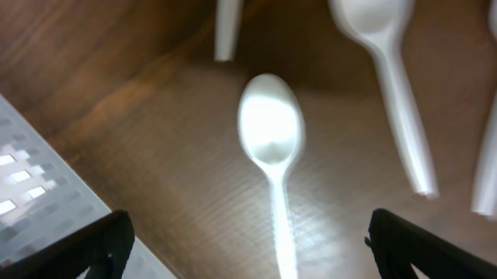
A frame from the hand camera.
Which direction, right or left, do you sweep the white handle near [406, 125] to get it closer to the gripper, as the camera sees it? left
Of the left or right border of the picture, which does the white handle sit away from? left
